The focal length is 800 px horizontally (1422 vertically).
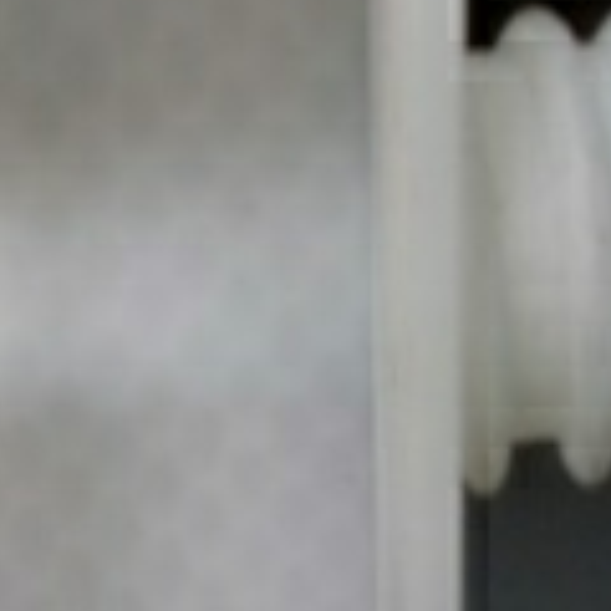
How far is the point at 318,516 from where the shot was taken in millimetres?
115

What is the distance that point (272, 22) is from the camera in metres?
0.103

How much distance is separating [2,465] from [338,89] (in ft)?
0.177

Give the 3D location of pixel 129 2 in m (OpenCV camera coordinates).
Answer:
(-0.022, -0.021, 0.103)

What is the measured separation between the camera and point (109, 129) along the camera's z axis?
105 mm

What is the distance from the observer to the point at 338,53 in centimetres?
10.3

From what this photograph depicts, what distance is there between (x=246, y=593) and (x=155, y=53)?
0.045 meters

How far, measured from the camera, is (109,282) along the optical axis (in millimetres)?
109

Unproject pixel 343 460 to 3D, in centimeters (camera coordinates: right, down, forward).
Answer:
(0.5, 1.2, 11.3)

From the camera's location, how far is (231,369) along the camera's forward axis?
11.1 centimetres

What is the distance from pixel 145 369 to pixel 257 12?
1.23 inches

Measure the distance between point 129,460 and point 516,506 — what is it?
54 mm

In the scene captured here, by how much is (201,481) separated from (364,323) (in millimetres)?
26

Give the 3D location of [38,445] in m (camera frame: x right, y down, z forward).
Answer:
(-0.036, 0.011, 0.113)

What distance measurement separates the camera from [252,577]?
116 mm

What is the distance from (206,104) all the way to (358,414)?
0.103 feet

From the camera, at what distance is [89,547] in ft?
0.379

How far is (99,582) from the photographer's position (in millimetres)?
116
